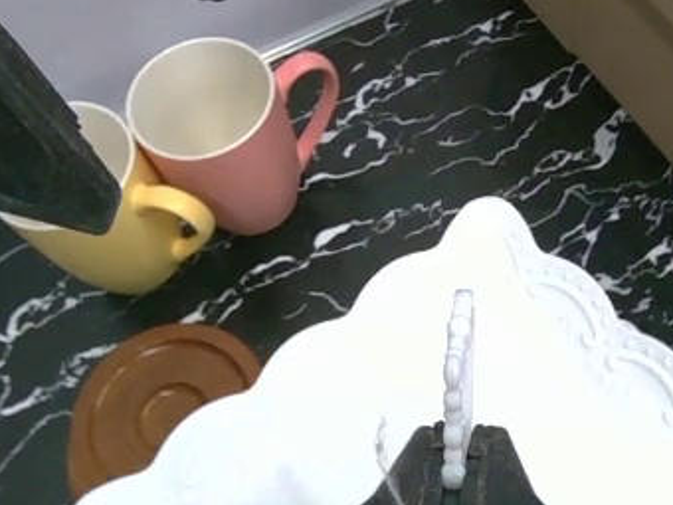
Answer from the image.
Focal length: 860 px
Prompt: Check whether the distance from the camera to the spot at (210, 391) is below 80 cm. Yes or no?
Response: Yes.

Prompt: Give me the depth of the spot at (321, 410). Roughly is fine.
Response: 22 cm.

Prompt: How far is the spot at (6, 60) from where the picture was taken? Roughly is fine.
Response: 15 cm.

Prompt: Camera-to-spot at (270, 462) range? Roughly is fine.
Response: 22 cm.

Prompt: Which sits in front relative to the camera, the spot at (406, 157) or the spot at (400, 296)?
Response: The spot at (400, 296).

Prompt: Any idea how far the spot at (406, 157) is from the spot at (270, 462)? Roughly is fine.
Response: 39 cm.

